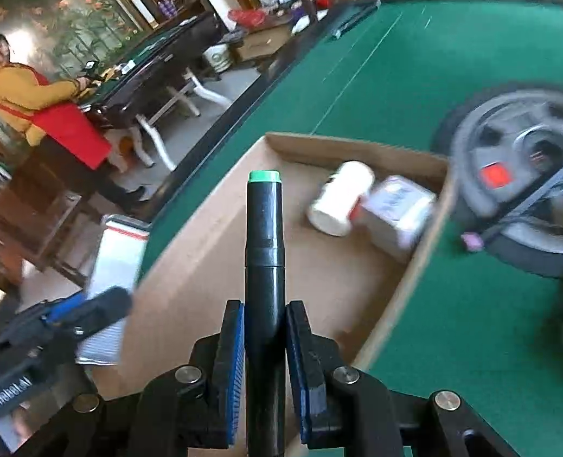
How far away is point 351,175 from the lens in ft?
0.876

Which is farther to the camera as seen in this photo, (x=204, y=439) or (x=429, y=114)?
(x=429, y=114)

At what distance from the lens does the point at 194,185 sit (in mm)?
440

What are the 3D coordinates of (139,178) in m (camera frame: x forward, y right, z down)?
(2.328, -1.066, -0.375)

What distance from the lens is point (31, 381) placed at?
0.115m

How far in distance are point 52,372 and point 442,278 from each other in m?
0.248

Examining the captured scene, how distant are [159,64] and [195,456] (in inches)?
67.52

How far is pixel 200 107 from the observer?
257.3 cm

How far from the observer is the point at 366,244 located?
0.848ft

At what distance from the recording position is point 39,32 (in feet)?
6.466

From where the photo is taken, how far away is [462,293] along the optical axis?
0.673 ft

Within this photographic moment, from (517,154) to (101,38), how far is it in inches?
130.23

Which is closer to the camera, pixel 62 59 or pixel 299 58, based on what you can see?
pixel 299 58

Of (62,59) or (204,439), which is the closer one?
(204,439)

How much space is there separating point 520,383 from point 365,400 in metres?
0.165

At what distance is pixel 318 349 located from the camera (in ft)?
0.286

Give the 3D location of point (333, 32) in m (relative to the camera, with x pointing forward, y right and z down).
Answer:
(0.553, 0.104, -0.373)
